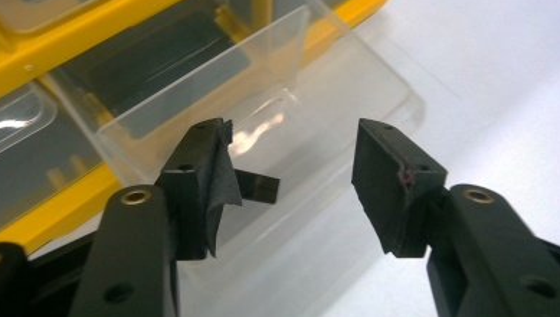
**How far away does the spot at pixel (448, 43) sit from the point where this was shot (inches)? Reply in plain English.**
Along the camera's viewing axis, the spot at pixel (448, 43) is 11.0 in out.

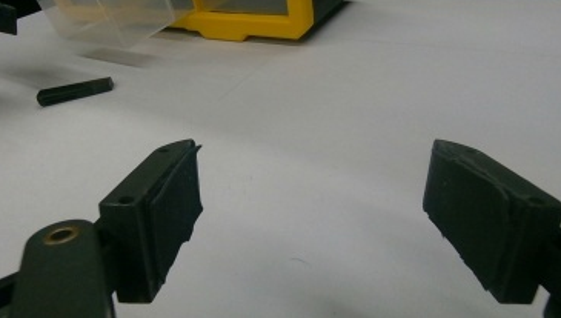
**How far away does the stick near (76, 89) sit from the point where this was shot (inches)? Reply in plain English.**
Along the camera's viewing axis, the stick near (76, 89) is 11.3 in out.

